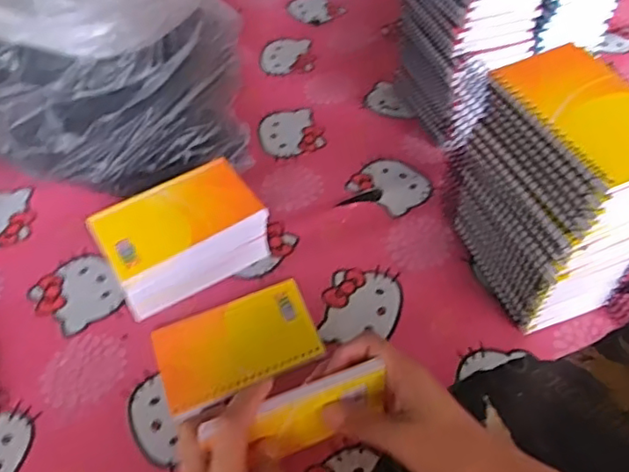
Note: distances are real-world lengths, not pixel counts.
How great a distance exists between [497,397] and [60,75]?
1.580 feet

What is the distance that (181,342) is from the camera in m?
0.523

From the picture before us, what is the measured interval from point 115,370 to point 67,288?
10.4 cm

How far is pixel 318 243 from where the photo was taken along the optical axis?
0.589 metres

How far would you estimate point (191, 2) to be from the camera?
2.133 feet

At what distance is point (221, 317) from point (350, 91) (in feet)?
1.137

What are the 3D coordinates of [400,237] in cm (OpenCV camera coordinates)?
(8.6, 0.1, 58.9)

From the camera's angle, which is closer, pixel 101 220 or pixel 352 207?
pixel 101 220

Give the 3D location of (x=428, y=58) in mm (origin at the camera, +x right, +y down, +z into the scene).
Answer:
(123, -192, 618)

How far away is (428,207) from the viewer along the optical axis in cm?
61.3

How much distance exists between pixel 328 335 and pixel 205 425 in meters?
0.153

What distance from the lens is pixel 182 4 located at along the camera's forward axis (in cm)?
62.2

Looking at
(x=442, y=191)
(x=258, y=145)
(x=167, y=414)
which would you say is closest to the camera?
(x=167, y=414)

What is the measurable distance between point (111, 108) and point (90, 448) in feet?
0.996

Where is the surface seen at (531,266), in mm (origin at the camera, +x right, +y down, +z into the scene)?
(168, 24, 451)

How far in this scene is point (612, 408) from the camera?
47.5 centimetres

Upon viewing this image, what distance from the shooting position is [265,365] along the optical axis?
511 millimetres

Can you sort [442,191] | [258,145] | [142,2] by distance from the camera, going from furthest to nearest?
1. [258,145]
2. [442,191]
3. [142,2]

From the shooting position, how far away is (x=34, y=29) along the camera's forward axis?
1.745 feet

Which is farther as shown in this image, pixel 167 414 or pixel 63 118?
pixel 63 118

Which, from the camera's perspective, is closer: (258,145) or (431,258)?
(431,258)

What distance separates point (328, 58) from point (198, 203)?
0.342 metres

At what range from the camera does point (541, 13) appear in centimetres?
56.2
